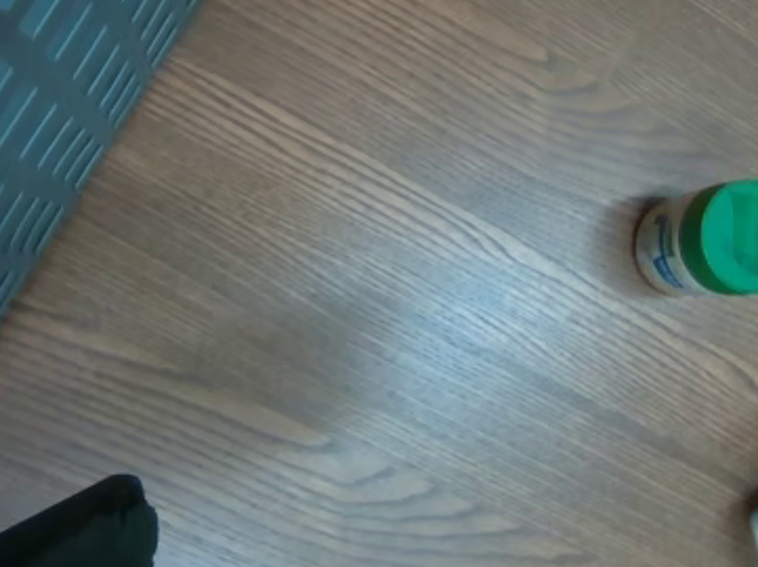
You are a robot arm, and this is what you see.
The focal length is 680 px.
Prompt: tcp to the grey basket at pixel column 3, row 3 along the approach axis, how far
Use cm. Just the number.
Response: 13.4

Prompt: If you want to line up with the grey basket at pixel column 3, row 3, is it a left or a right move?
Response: left

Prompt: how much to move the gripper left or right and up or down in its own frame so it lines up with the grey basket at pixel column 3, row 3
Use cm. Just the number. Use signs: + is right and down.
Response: [-13.5, -5.7]

